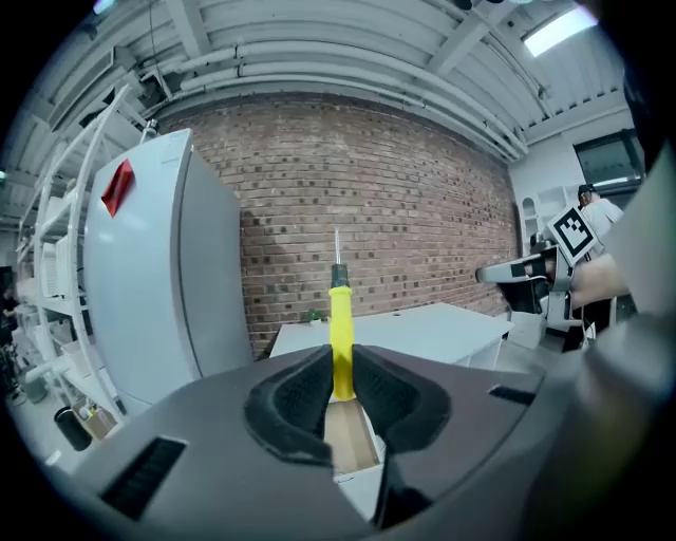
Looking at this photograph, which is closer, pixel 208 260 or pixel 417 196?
pixel 208 260

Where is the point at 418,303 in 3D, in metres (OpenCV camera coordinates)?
(0.610, 0.276, 1.126)

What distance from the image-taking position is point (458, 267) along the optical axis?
1.215m

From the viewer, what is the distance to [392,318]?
93.6 centimetres

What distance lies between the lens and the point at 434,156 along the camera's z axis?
115.3 centimetres

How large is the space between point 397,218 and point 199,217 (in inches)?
43.64

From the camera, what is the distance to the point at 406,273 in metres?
1.092

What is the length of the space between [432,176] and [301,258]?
126.8 cm

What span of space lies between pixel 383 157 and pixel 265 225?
3.219 feet

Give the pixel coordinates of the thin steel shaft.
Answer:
(337,249)

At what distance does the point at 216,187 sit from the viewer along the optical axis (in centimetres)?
49.7

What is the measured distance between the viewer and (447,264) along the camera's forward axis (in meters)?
1.179

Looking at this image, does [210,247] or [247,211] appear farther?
[247,211]

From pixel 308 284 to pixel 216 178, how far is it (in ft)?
2.357

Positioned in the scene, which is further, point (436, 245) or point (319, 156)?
point (436, 245)

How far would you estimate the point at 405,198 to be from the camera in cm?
108.0

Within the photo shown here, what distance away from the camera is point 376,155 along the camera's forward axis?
1.029 metres

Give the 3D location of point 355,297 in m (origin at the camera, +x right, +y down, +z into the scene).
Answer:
(0.107, 0.193, 1.015)
